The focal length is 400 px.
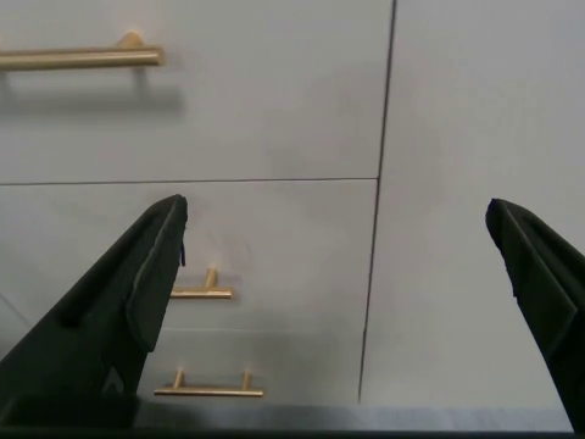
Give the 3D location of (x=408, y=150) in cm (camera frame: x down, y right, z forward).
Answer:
(-5.5, 9.3, 31.5)

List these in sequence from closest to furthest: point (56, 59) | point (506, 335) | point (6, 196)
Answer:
point (56, 59) → point (6, 196) → point (506, 335)

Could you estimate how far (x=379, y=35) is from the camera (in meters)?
0.25

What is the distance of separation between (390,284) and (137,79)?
325 mm

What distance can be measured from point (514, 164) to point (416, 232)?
107mm

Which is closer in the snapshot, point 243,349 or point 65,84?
point 65,84

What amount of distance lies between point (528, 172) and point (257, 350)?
39.5 cm

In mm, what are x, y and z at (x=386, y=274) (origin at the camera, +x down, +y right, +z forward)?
(61, 104, 436)

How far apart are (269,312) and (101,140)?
271 mm

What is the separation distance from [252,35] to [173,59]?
55 millimetres

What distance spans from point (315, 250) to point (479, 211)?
162 mm

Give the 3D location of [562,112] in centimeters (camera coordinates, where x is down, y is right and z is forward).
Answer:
(-8.0, 20.3, 28.8)

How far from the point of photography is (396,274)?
17.14 inches

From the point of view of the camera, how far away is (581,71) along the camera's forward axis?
265 millimetres

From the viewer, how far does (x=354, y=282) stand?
446 mm

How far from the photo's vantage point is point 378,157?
32.0 cm

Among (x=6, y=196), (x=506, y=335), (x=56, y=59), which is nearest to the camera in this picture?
(x=56, y=59)

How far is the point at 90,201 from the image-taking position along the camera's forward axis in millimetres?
352

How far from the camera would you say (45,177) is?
1.093 ft

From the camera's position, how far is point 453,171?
0.33 m

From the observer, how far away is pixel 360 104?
28.6 centimetres

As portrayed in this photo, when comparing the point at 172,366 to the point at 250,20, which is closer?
the point at 250,20
